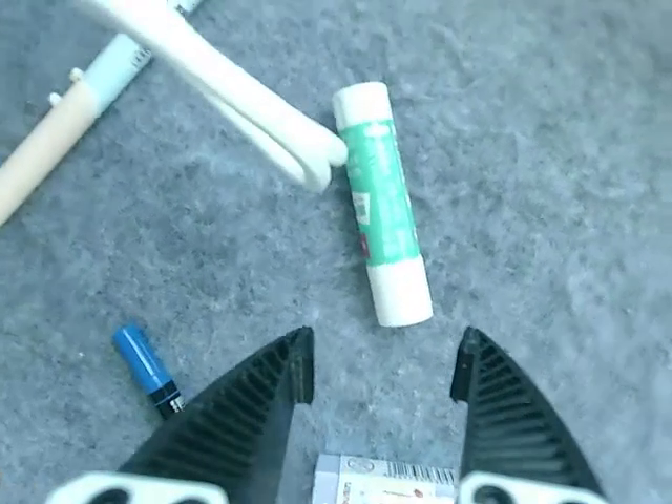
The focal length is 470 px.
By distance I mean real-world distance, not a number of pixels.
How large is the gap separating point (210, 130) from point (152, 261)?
2.10 inches

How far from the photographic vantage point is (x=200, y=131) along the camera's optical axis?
6.88 inches

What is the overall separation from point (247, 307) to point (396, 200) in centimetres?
6.9

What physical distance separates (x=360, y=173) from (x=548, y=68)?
0.081 meters

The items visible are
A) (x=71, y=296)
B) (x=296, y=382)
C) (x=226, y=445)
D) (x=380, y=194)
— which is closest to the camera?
(x=226, y=445)

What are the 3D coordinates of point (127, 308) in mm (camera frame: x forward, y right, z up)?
(178, -83, -21)

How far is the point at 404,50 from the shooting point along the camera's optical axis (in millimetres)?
173

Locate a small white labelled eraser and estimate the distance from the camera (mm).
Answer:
(389, 479), 170 mm

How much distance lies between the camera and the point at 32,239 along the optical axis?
0.177 meters

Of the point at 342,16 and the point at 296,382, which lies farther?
the point at 342,16

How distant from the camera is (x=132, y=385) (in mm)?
179

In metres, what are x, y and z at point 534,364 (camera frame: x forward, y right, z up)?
(0.178, 0.070, -0.042)

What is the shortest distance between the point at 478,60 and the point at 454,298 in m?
0.088

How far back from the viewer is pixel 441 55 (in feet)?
0.567

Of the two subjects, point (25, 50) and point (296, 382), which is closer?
point (296, 382)

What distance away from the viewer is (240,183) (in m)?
0.175

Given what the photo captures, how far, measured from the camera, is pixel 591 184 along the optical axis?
0.175 metres

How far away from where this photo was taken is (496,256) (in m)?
0.176
